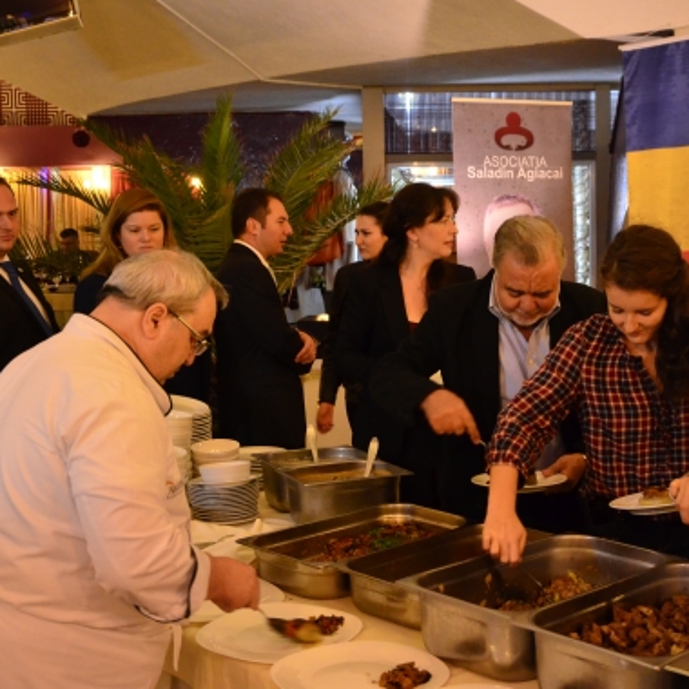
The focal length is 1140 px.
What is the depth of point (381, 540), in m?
2.387
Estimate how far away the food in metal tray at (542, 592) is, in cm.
207.6
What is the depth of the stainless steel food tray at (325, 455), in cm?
298.8
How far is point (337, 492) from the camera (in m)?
2.652
